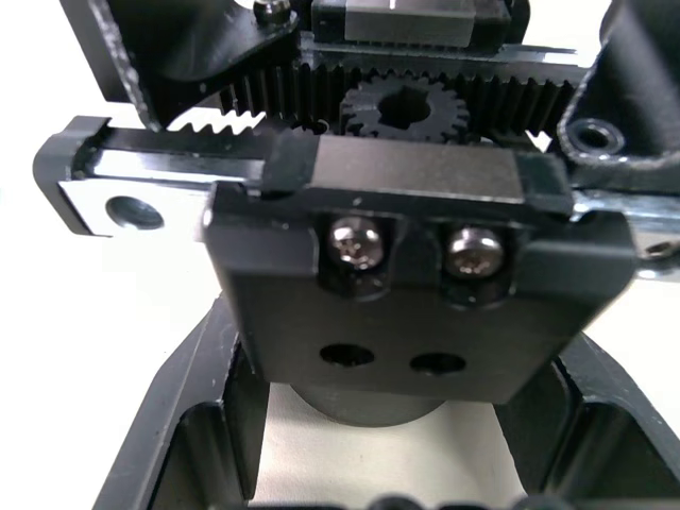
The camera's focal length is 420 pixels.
[INFO] depth of the surface at (82,332): 10 centimetres.
[INFO] camera range to the surface at (321,33): 6 centimetres.
[INFO] the surface at (647,474) camera depth: 5 centimetres.
[INFO] the surface at (27,270) camera range: 12 centimetres.
[INFO] the surface at (289,483) distance from viewpoint: 8 centimetres.
